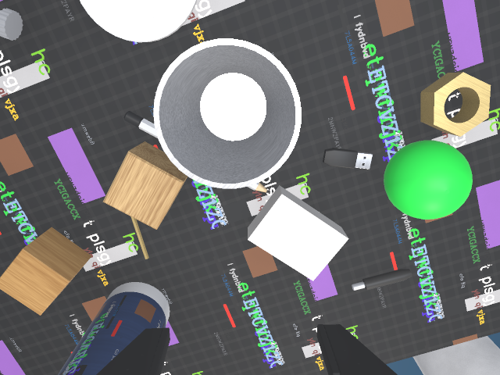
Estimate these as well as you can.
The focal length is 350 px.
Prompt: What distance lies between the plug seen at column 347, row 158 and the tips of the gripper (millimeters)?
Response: 185

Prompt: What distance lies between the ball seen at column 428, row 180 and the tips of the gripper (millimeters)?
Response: 169

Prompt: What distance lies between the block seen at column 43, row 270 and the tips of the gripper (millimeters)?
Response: 207

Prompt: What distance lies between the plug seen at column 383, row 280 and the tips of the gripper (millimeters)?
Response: 217

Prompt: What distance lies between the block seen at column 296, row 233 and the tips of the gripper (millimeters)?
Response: 159

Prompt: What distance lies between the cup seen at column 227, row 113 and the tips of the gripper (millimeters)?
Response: 179

